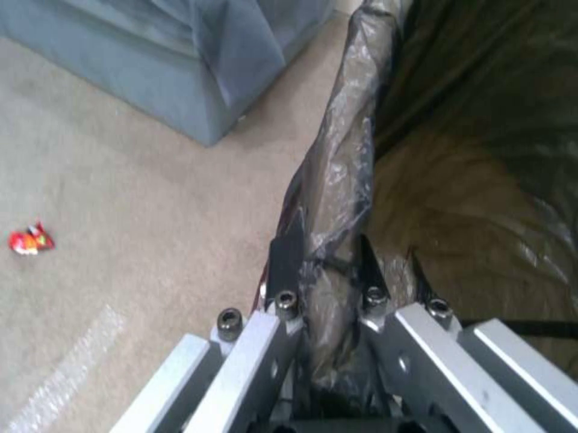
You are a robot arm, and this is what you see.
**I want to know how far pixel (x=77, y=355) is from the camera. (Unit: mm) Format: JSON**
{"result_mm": 401}

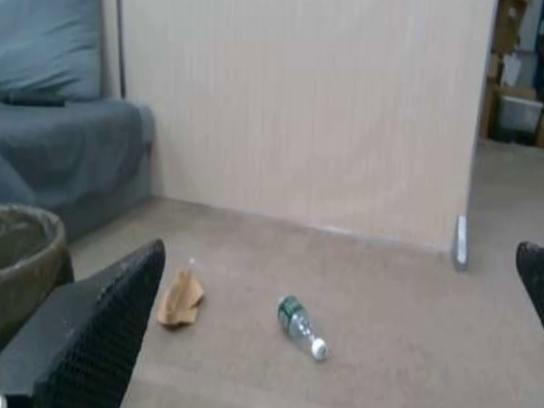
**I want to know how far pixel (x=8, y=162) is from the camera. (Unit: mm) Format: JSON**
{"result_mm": 1024}

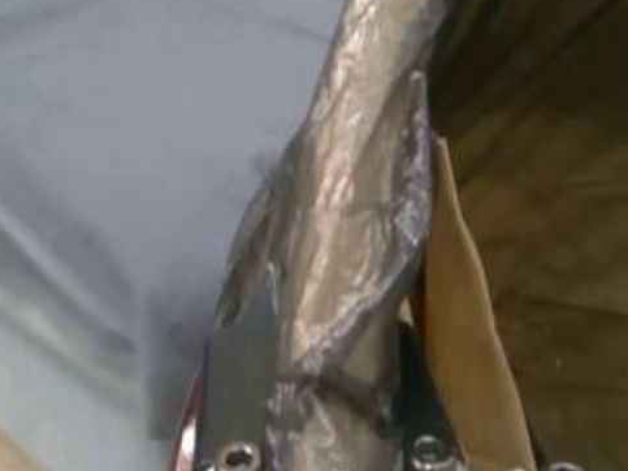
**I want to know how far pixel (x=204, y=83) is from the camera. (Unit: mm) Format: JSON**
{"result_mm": 451}

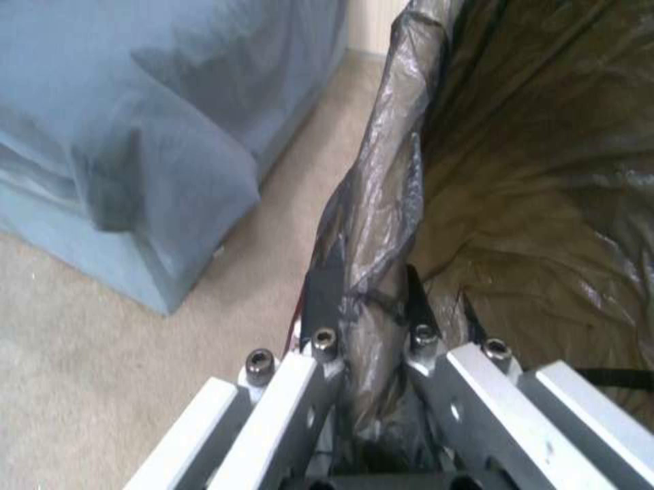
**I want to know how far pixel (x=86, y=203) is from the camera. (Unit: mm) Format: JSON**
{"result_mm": 314}

